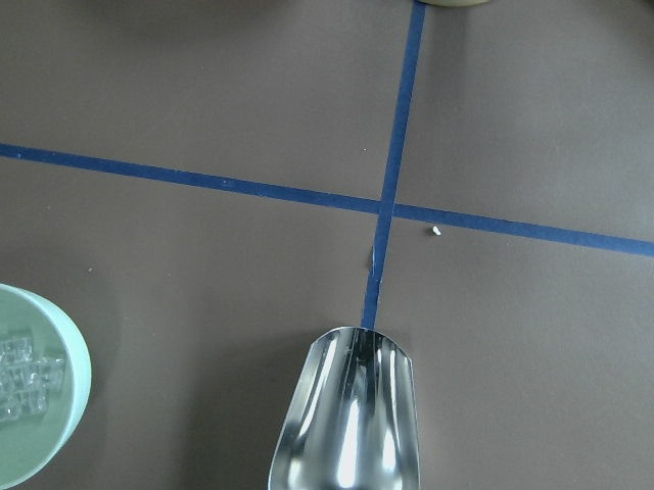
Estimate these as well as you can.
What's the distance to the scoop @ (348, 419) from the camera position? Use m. 0.317 meters
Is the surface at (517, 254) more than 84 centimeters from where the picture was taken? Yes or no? no
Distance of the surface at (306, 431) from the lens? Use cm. 31.6 centimeters
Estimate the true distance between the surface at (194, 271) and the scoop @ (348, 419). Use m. 0.156 meters
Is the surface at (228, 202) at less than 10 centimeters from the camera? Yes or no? no
